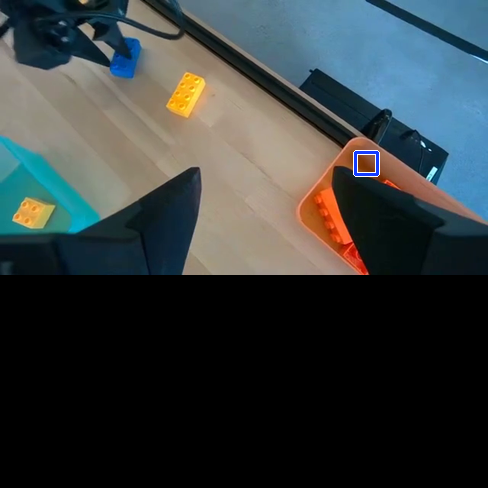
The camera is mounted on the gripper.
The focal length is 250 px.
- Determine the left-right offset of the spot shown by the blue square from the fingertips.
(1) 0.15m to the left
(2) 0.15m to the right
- 2
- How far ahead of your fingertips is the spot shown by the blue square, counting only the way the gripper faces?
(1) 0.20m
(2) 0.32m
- 1
